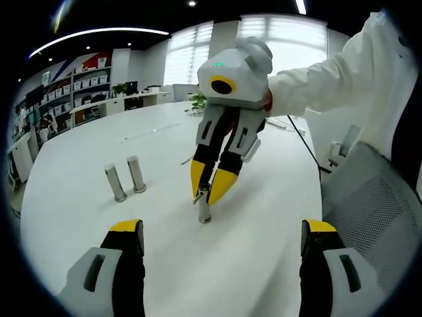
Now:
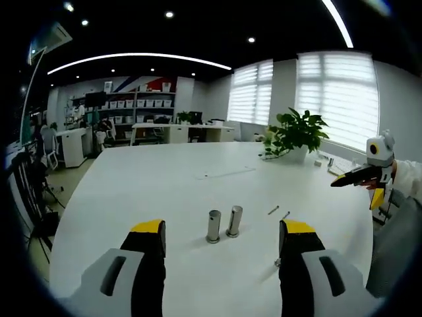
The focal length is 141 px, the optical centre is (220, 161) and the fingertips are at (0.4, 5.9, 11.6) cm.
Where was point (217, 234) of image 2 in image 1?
[123, 192]
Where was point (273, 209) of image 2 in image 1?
[187, 159]
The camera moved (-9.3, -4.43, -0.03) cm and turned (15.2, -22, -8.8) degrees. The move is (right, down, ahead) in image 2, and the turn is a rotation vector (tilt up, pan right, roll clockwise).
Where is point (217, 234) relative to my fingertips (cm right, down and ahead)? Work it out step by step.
In image 1: (123, 192)
Lens distortion: too large to triangulate
Depth ≈ 22.8 cm
Right of the camera ≈ -0.5 cm
Down from the camera ≈ 12.9 cm
From the fingertips = (right, down, depth) - fingertips = (-0.5, 12.9, 22.8) - (0.4, 5.9, 11.6) = (-0.9, 7.0, 11.2) cm
Between the fingers? no
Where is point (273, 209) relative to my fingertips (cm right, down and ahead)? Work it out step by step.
In image 1: (187, 159)
Lens distortion: too large to triangulate
Depth ≈ 33.7 cm
Right of the camera ≈ 13.9 cm
Down from the camera ≈ 12.6 cm
From the fingertips = (right, down, depth) - fingertips = (13.9, 12.6, 33.7) - (0.4, 5.9, 11.6) = (13.5, 6.7, 22.1) cm
Between the fingers? no
